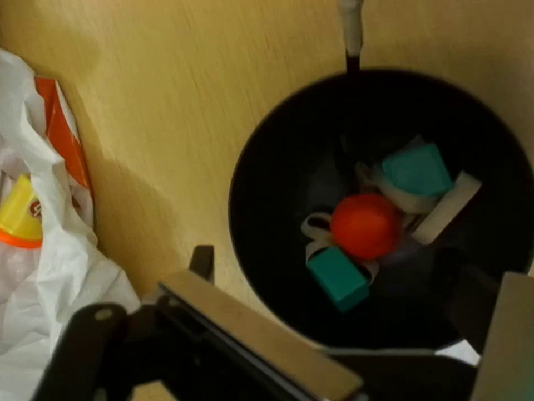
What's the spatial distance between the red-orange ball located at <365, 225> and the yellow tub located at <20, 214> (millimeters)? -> Measured in 3D, the distance from the red-orange ball located at <365, 225> to the yellow tub located at <20, 214> is 283 mm.
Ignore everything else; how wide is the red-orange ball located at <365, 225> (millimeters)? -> The width across the red-orange ball located at <365, 225> works out to 46 mm.
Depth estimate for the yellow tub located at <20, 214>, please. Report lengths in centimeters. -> Along the camera's viewing axis, the yellow tub located at <20, 214> is 34.8 cm out.
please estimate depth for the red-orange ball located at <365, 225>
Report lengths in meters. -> The range from the camera to the red-orange ball located at <365, 225> is 0.268 m.
